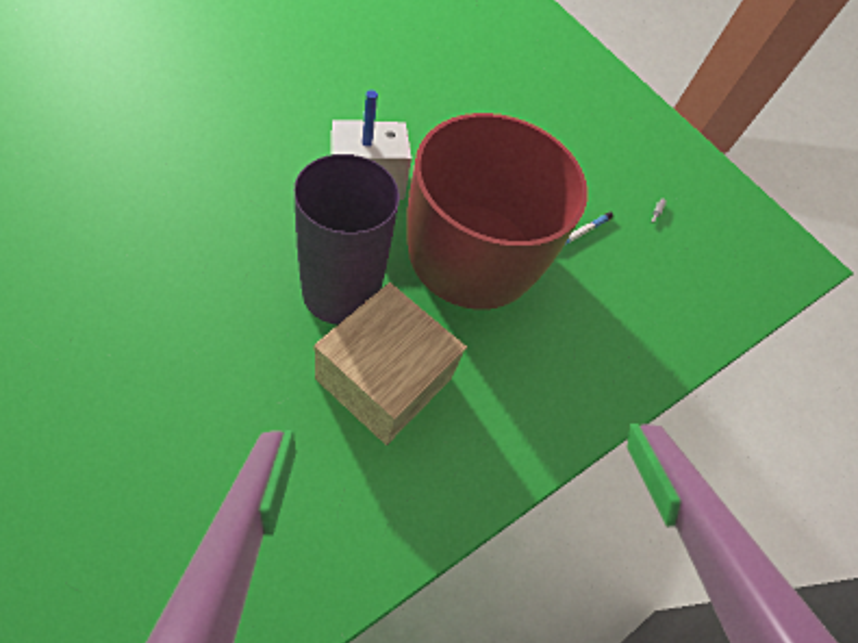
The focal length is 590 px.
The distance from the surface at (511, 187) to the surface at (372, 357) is 0.227 m.
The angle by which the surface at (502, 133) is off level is 90 deg.
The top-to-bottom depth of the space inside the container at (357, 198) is 0.122 m.
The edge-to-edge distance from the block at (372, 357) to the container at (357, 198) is 0.008 m.
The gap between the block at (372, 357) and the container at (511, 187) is 0.042 m.
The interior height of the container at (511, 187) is 0.101 m.
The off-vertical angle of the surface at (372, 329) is 90 deg.
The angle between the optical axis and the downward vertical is 31 deg.
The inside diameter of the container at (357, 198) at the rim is 0.067 m.
